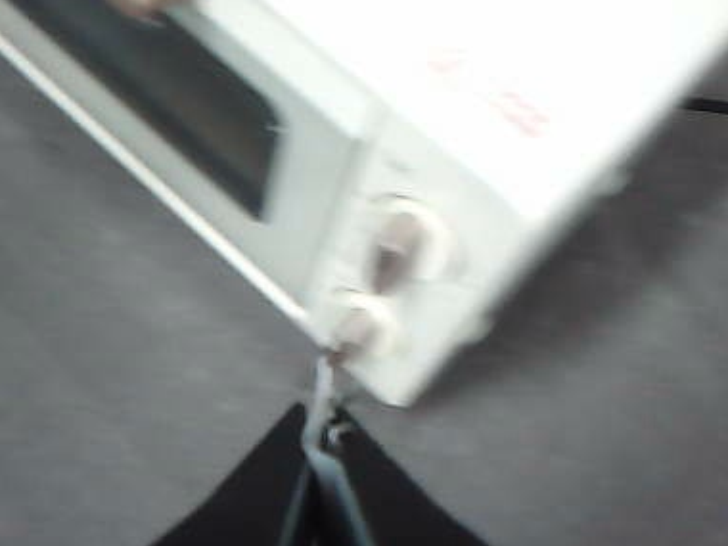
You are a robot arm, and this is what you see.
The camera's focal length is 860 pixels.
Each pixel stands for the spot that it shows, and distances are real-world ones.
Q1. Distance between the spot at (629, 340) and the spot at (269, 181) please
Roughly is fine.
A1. About 0.24 metres, straight-line.

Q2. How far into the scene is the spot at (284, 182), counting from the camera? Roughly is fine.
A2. Roughly 0.34 metres from the viewpoint.

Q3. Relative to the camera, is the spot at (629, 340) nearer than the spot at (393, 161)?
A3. no

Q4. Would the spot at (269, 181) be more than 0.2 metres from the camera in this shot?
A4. yes

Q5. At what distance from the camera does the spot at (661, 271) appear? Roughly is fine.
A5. About 0.51 metres from the camera.

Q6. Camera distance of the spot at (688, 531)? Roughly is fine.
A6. Somewhere near 0.44 metres.

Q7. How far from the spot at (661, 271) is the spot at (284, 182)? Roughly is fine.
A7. Roughly 0.27 metres.

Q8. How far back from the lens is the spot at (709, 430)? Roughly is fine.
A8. 0.47 metres or so.

